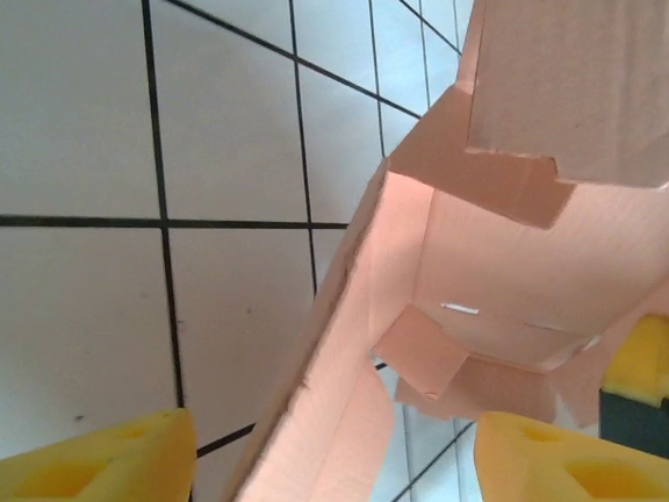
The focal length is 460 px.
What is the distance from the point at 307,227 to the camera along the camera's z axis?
27.1 centimetres

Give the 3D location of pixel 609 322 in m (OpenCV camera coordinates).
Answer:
(0.135, 0.035, 0.225)

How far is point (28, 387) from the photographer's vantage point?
14.5cm

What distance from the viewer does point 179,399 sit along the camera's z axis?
19.0 centimetres

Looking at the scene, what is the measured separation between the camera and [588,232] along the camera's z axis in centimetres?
18.0

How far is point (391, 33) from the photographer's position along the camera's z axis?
0.39m

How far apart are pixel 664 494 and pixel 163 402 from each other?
0.17 m

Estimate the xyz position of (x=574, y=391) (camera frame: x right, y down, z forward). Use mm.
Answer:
(136, 79, 257)

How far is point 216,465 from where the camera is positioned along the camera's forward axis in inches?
7.97

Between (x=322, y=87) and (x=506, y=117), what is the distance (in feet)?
0.74

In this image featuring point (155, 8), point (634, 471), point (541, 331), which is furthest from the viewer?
point (541, 331)

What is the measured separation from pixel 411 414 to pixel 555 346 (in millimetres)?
145

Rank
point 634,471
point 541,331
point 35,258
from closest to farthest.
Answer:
point 634,471 → point 35,258 → point 541,331

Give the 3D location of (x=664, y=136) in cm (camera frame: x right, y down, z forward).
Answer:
(5.7, -2.0, 8.0)

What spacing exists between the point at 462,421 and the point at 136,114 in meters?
0.40

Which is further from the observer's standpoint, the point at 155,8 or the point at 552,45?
the point at 155,8

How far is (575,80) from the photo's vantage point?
8.5cm

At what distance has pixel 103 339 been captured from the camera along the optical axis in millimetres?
166

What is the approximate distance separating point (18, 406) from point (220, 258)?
9.9 centimetres

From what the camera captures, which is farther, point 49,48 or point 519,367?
point 519,367

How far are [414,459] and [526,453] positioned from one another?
0.32m

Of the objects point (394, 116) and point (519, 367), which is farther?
point (394, 116)

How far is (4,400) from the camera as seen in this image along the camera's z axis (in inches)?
5.47
